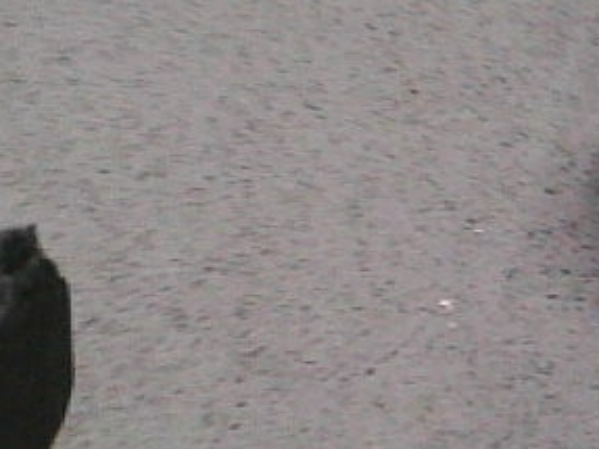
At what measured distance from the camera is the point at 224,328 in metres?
0.351

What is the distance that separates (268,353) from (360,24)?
0.505 feet

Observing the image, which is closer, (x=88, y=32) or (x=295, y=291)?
(x=295, y=291)

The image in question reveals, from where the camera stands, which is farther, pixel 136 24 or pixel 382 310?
pixel 136 24

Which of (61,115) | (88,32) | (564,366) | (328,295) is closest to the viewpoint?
(564,366)

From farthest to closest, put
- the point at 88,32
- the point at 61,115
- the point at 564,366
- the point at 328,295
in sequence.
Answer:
the point at 88,32
the point at 61,115
the point at 328,295
the point at 564,366

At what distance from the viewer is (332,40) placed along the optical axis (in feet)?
1.384

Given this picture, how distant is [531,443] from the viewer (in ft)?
1.043

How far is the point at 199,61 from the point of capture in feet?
1.381

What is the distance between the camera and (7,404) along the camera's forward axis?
0.096 metres

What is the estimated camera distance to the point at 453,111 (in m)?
0.395

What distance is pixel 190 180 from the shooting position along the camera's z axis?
0.387m

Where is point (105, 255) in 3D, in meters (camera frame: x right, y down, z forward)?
(-0.066, 0.010, 0.372)

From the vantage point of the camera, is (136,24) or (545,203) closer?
(545,203)

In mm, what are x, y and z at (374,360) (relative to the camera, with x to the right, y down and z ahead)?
(25, 43, 339)

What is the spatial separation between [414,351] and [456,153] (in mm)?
83

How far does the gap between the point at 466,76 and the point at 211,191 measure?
111 mm

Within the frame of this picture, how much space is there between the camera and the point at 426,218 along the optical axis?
368 millimetres

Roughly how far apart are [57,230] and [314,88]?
109 mm

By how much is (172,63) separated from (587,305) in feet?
0.631

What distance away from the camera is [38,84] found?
0.421 meters

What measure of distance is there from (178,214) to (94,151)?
4.6 centimetres

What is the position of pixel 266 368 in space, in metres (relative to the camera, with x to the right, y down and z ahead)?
(-0.010, 0.045, 0.341)
